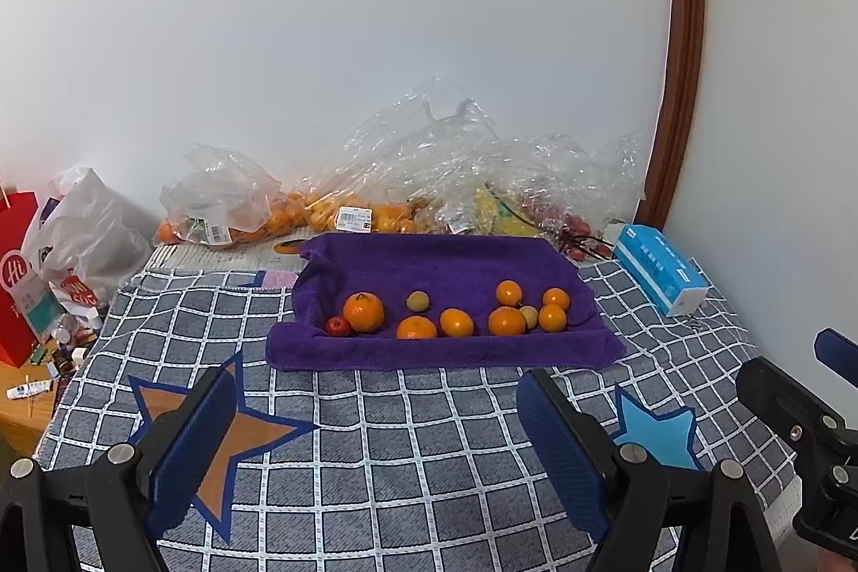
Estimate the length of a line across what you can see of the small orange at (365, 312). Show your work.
Physical size ~ 4.3 cm
Edge pixels: (343, 312), (383, 312)
Size in the image = 383 - 343 = 40 px
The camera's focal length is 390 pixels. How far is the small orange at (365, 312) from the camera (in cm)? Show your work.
Distance from the camera = focal length * physical size / size in the image = 390 * 4.3 / 40 = 41.9 cm
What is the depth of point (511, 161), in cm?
56.0
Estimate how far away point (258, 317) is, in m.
0.436
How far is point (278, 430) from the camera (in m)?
0.310
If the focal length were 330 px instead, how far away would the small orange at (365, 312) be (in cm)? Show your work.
Distance from the camera = focal length * physical size / size in the image = 330 * 4.3 / 40 = 35.5 cm
